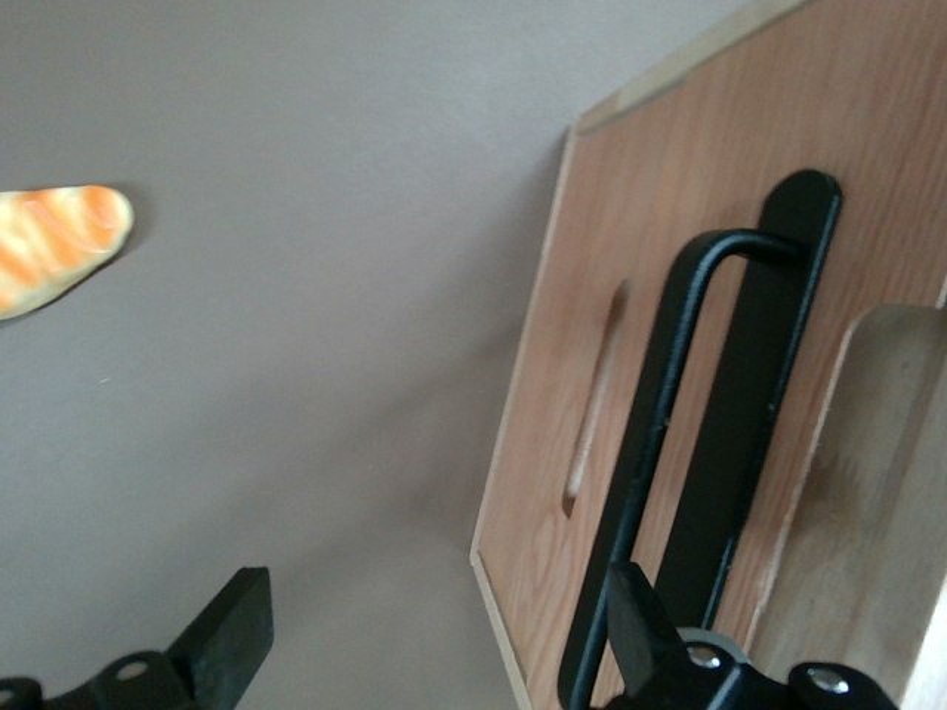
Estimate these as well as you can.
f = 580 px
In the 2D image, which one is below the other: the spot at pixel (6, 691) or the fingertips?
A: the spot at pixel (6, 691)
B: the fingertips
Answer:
A: the spot at pixel (6, 691)
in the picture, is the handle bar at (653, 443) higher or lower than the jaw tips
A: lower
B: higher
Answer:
B: higher
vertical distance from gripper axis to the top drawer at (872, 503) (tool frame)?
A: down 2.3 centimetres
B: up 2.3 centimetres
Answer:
B: up 2.3 centimetres
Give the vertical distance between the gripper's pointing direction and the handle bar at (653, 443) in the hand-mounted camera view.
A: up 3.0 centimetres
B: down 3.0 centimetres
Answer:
A: up 3.0 centimetres
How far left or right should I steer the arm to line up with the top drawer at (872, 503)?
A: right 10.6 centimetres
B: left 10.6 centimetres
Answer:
A: right 10.6 centimetres
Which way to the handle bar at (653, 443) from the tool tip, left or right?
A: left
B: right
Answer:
B: right
